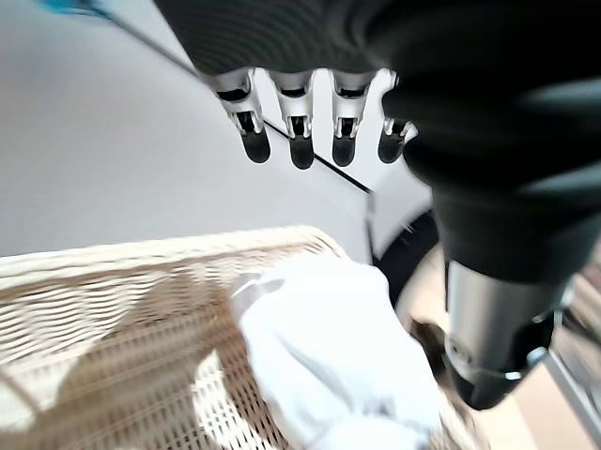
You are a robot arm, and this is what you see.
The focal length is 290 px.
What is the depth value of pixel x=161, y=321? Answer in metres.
0.253 metres
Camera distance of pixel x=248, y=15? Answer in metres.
0.061 metres
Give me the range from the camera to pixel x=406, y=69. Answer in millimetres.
52 millimetres
